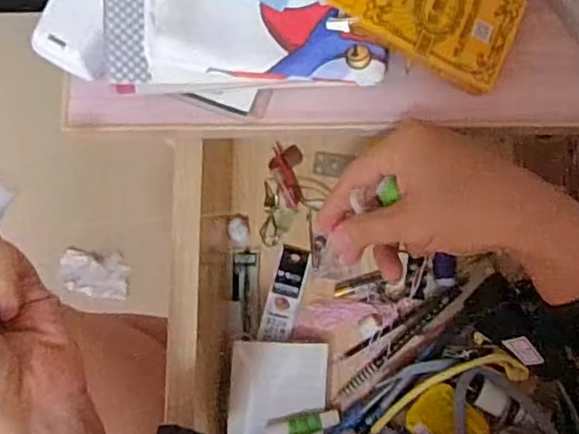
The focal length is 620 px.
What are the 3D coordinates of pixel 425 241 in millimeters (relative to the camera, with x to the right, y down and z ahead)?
(73, 13, 322)

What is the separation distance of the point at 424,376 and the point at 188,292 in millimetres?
189

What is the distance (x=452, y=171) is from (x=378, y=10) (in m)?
0.10

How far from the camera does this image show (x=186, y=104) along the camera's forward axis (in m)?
0.38

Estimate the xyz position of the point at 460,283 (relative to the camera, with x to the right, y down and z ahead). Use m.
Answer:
(0.134, 0.052, 0.466)

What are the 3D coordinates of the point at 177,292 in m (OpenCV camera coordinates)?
(-0.073, 0.051, 0.423)

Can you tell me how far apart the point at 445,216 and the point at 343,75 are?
4.08 inches

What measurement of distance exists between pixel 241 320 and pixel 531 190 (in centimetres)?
27.0

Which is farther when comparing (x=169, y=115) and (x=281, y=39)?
(x=169, y=115)

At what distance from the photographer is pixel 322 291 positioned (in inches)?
19.46

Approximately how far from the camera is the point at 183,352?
421 millimetres

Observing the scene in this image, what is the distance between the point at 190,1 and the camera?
347 millimetres

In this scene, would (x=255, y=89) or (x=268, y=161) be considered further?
(x=268, y=161)

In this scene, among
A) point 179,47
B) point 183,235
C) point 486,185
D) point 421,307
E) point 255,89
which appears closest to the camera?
point 486,185

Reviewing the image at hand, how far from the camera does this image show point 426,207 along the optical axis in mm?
320

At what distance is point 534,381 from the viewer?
0.43 metres

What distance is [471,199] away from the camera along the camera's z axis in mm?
306

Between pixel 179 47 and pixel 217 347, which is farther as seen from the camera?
pixel 217 347

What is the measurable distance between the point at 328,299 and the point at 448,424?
0.13 metres

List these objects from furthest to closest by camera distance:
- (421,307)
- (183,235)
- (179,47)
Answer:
(421,307), (183,235), (179,47)

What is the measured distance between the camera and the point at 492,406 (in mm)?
444

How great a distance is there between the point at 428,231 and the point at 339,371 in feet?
0.67

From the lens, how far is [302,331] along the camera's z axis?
1.613ft
